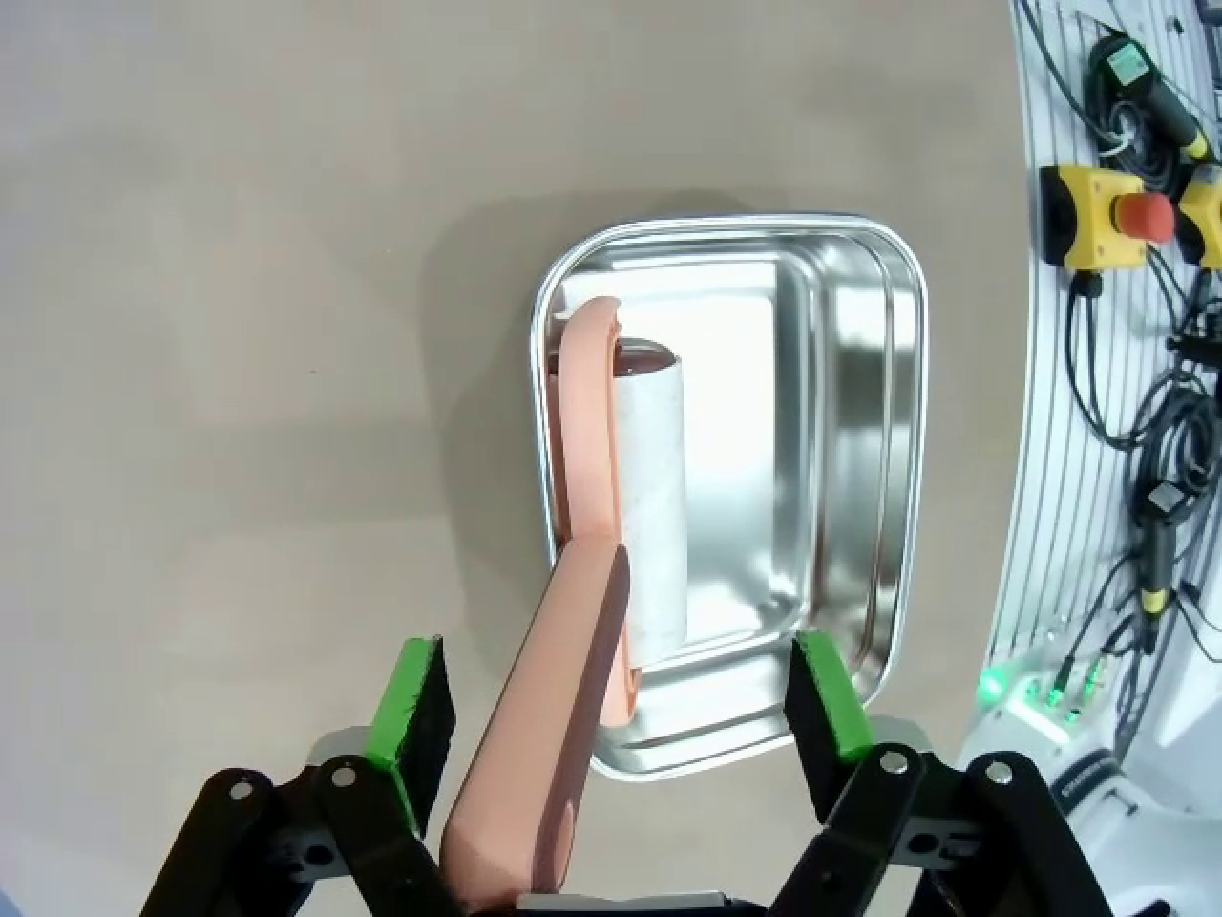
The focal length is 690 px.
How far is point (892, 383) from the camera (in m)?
0.224
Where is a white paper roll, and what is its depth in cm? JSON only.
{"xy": [653, 488], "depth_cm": 20.4}
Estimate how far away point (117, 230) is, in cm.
18.0
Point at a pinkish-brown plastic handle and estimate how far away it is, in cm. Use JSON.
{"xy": [577, 595], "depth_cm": 16.1}
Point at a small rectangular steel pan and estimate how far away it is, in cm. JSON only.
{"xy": [915, 383], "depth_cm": 21.1}
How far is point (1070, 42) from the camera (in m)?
0.406
